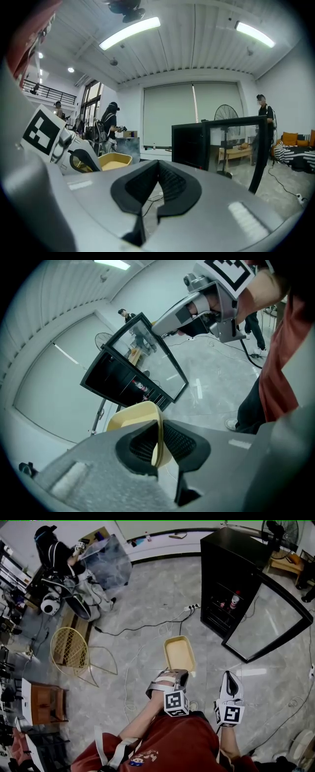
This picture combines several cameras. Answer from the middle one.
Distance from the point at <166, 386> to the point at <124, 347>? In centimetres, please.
Around 60.5 cm.
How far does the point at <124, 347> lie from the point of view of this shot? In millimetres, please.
Depth: 490 mm.
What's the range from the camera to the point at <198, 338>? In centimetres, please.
Close to 147.8 cm.
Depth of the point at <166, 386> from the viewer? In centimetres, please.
It's roughly 88.8 cm from the lens.
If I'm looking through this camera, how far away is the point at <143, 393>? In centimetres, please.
It's 96.8 cm away.
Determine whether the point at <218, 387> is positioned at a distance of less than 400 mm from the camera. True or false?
false
